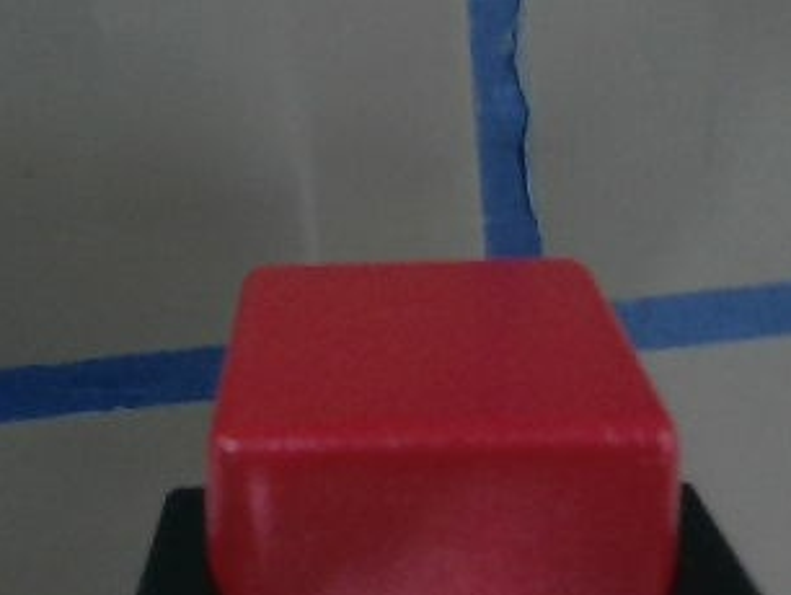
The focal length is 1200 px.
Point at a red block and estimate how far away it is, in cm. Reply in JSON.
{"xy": [443, 492], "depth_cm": 12.9}
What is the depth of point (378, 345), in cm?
15.1
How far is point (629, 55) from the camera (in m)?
0.202
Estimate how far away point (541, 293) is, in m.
0.166
